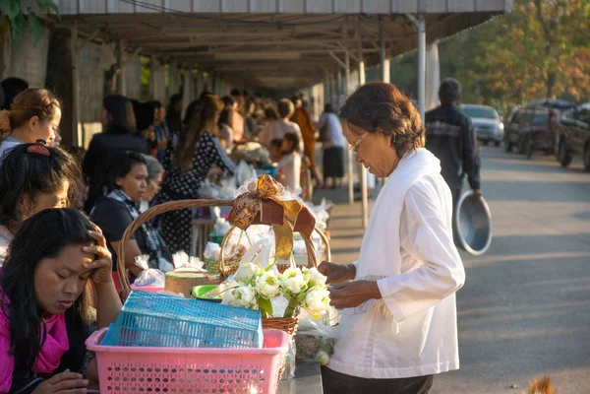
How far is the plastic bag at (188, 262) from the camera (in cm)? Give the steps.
Endpoints: (173, 261), (204, 262)
Physical size ≈ 15.4 cm
Size in the image = √((204 - 173)² + (262 - 261)²) = 31 px
Focal length ≈ 840 px
Distance from the camera = focal length · physical size / size in the image = 840 · 15.4 / 31 = 417.3 cm
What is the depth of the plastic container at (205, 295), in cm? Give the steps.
Endpoints: (191, 294), (218, 294)
Physical size ≈ 11.3 cm
Size in the image = 218 - 191 = 27 px
Distance from the camera = focal length · physical size / size in the image = 840 · 11.3 / 27 = 351.6 cm
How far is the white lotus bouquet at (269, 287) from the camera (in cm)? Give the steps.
Endpoints: (223, 291), (329, 300)
Physical size ≈ 35.9 cm
Size in the image = √((329 - 223)² + (300 - 291)²) = 106 px
Distance from the camera = focal length · physical size / size in the image = 840 · 35.9 / 106 = 284.5 cm
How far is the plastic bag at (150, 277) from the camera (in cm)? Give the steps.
Endpoints: (132, 284), (164, 285)
Physical size ≈ 16.1 cm
Size in the image = √((164 - 132)² + (285 - 284)²) = 32 px
Distance from the camera = focal length · physical size / size in the image = 840 · 16.1 / 32 = 422.6 cm
